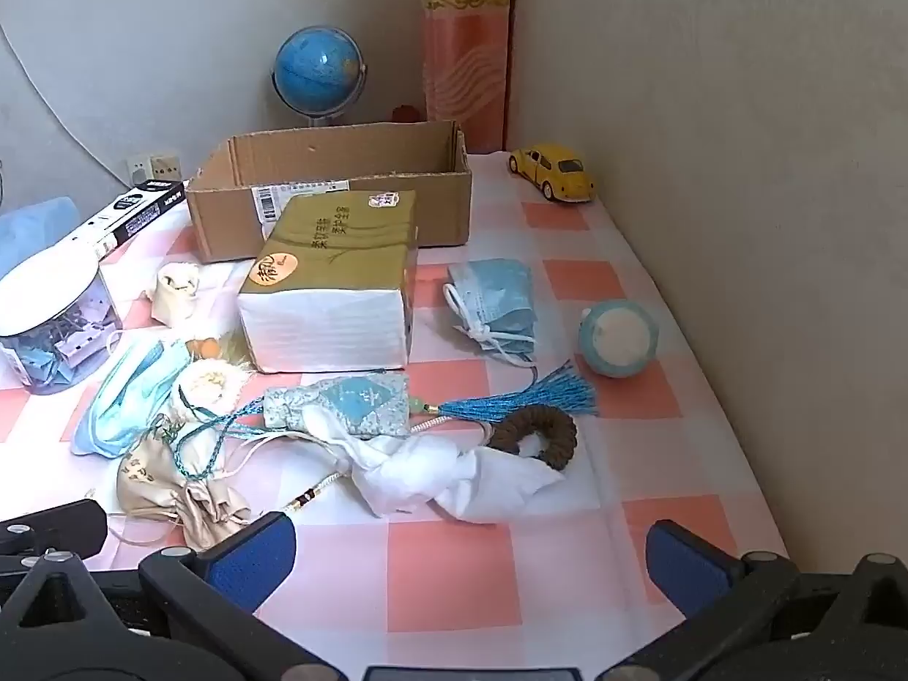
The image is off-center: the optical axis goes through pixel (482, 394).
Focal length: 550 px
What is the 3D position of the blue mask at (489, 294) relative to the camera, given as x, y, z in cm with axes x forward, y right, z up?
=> 32.7, 1.0, 6.0
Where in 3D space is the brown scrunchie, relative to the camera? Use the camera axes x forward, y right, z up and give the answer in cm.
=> 28.0, 4.0, -1.5
